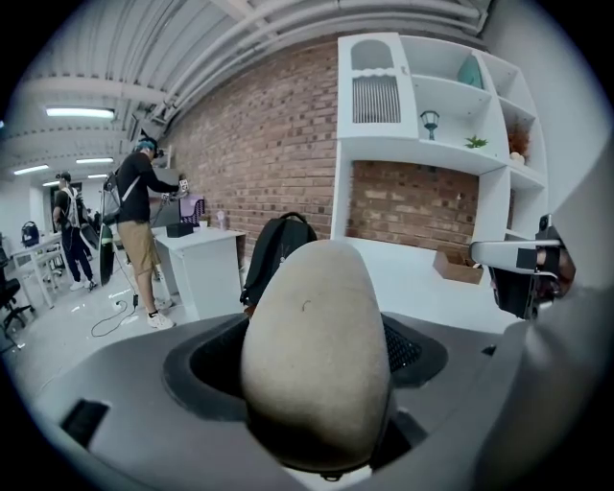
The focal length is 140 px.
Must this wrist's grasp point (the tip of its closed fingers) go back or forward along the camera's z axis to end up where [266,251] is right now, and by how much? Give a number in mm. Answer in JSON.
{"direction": "forward", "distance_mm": 570}

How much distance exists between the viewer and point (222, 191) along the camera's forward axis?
4.089 feet

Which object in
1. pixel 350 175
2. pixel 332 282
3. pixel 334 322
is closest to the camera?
pixel 334 322

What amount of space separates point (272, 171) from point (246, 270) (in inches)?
36.00

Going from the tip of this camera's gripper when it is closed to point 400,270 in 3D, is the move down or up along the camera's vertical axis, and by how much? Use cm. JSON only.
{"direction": "down", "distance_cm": 7.4}

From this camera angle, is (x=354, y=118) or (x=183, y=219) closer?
(x=354, y=118)

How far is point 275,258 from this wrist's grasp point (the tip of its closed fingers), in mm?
633

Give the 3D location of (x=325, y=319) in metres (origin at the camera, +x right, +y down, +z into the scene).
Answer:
(0.008, 0.037, 0.065)

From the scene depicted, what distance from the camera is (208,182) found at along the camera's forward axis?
1321 millimetres

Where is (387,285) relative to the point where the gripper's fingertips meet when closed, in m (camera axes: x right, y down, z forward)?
(0.296, 0.108, 0.404)

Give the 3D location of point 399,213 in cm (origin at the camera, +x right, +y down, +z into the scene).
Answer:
(49.9, -17.0, 71.6)

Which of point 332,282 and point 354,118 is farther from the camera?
point 354,118

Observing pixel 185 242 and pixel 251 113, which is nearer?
pixel 185 242

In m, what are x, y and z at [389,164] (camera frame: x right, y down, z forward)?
(0.440, -0.439, 0.680)

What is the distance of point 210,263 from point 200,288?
198 mm

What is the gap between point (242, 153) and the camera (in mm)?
1058

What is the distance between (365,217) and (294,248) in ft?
1.488

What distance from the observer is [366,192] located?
766 mm

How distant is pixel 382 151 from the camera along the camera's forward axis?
53.2 cm

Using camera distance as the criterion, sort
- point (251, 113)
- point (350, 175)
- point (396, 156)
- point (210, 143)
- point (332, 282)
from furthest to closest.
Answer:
1. point (210, 143)
2. point (251, 113)
3. point (350, 175)
4. point (396, 156)
5. point (332, 282)

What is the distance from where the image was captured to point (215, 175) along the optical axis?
49.36 inches

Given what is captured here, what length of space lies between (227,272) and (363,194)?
1.162 metres

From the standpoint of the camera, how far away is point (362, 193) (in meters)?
0.777

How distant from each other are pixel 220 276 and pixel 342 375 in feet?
4.065

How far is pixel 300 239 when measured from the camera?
0.648 metres

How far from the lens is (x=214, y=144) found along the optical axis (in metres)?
1.183

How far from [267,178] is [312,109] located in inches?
22.98
